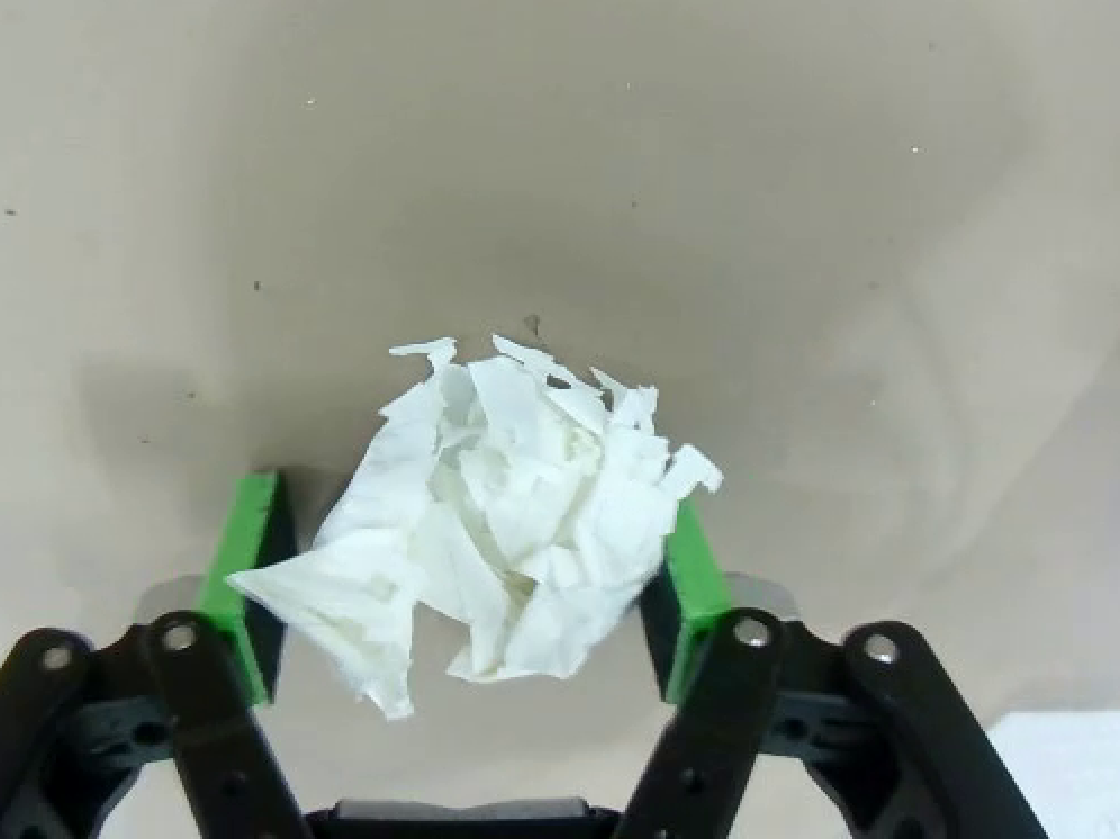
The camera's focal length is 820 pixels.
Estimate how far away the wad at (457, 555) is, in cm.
12.9
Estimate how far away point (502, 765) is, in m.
0.199
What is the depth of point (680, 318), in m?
0.126
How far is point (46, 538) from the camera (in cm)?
15.1
